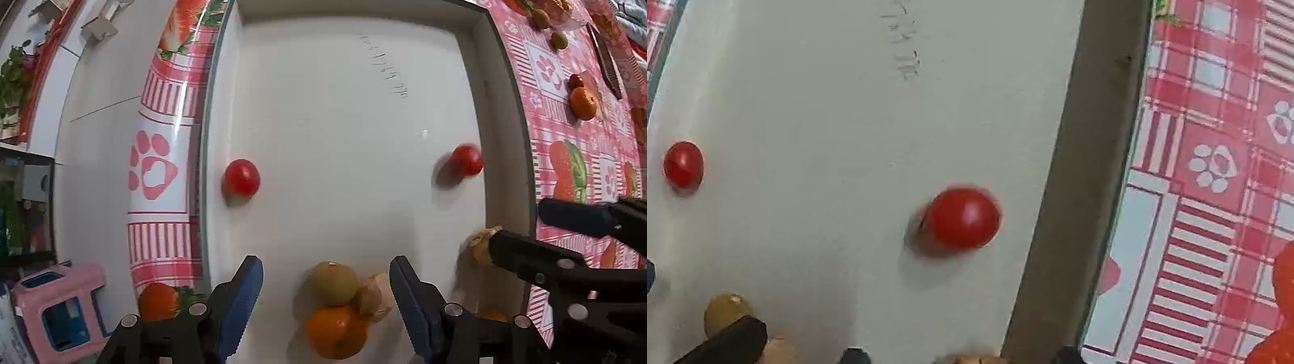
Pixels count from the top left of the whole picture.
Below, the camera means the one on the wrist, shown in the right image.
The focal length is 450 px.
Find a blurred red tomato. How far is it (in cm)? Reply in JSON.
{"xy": [962, 216], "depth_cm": 14.9}
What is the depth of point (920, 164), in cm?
17.1
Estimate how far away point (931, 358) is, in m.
0.173
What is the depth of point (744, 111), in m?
0.192
